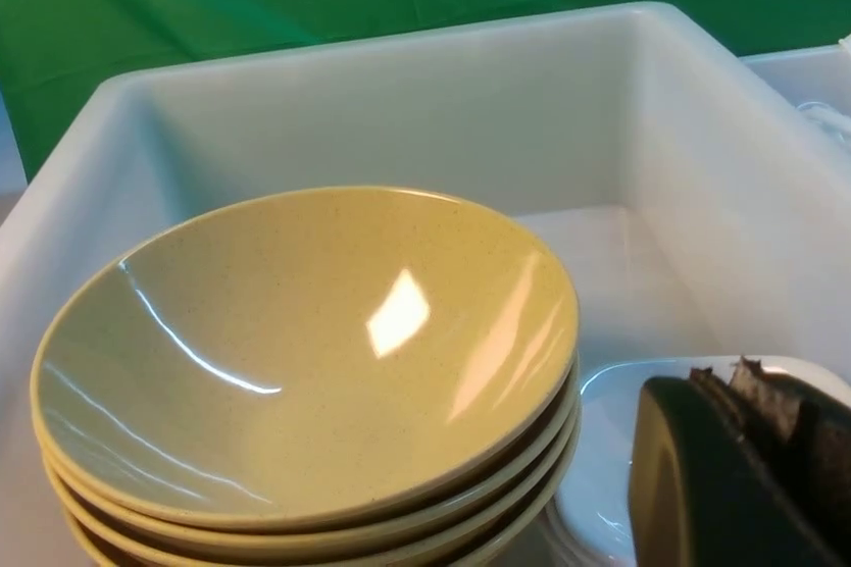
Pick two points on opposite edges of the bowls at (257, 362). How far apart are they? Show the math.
Real size ~ 19.4 cm
Edge pixels: (32, 373), (576, 348)
Size in the image = sqrt((576 - 32)**2 + (373 - 348)**2) = 545 px
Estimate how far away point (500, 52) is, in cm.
63.3
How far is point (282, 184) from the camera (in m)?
0.674
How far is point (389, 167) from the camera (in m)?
0.672
